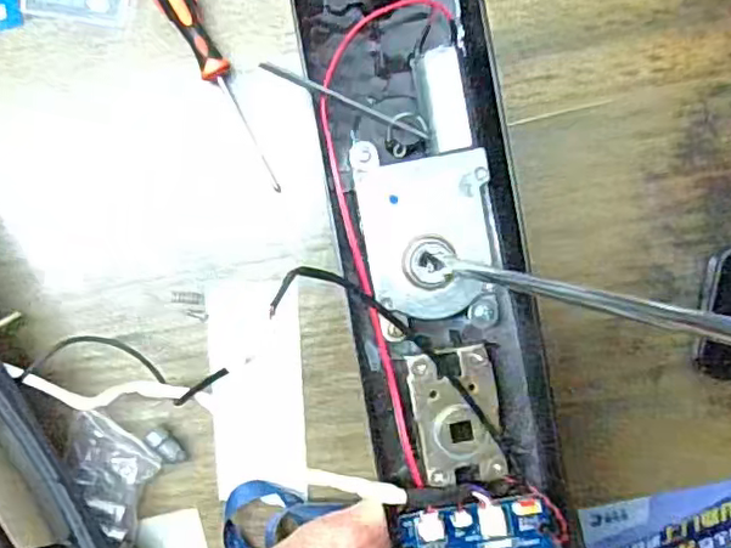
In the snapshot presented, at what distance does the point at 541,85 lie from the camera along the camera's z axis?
16.54 inches

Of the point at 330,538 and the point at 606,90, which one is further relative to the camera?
the point at 606,90

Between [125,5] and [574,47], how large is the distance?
26.8 centimetres

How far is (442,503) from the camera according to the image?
0.278 m

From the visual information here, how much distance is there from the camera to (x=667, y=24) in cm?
42.3

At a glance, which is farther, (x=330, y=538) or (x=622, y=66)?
(x=622, y=66)

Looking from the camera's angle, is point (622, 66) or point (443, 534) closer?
point (443, 534)

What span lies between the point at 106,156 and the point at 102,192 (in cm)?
2.3

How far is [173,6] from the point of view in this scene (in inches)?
15.26

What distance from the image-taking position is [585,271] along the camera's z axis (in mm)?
427

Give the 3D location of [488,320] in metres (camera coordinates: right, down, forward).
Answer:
(0.047, 0.018, 0.283)

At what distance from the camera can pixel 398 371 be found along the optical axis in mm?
282

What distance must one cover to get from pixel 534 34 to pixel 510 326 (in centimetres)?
20.3

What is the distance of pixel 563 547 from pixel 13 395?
11.49 inches

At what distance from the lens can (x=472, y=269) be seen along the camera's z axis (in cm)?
27.9

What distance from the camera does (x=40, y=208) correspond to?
0.421 meters

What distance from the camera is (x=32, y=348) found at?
417 mm

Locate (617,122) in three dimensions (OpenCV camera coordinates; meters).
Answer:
(0.143, -0.088, 0.427)

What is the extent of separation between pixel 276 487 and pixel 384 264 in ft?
0.679

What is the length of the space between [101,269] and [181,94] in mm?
120

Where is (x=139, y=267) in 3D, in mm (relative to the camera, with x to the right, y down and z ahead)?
(-142, -4, 420)
